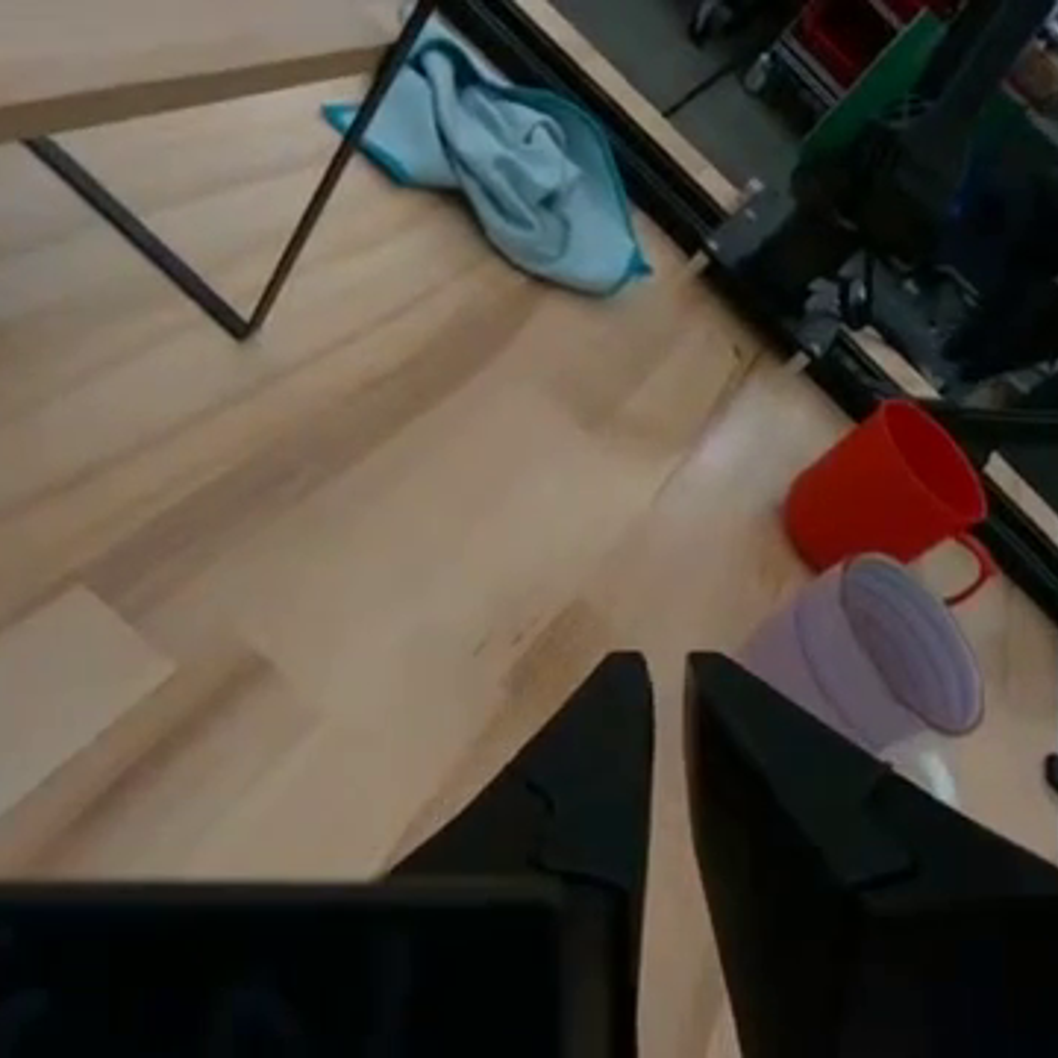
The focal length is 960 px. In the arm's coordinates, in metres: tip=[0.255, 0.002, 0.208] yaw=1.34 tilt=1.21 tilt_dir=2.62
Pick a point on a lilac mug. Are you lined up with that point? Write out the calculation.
Lilac mug: pixel (874, 648)
Going straight down, the gripper lands: below the picture
Error right in the picture ≈ 0.218 m
Error up in the picture ≈ 0.178 m
Picture right, in the arm's axes = (cos(yaw), sin(yaw)) = (cos(1.34), sin(1.34)) = (0.229, 0.973)
Picture up, in the arm's axes = (-sin(yaw), cos(yaw)) = (-0.973, 0.229)
Move = error right * picture right + error up * picture up = 0.218 * (0.229, 0.973) + 0.178 * (-0.973, 0.229) = (-0.123, 0.253) m
Goal = tip + move = (0.255, 0.002) + (-0.123, 0.253) = (0.132, 0.255) m
Length of the move = sqrt((-0.123)^2 + 0.253^2) = 0.281 m
Lined up (within 0.02 m)? 0.281 >= 0.02, so no
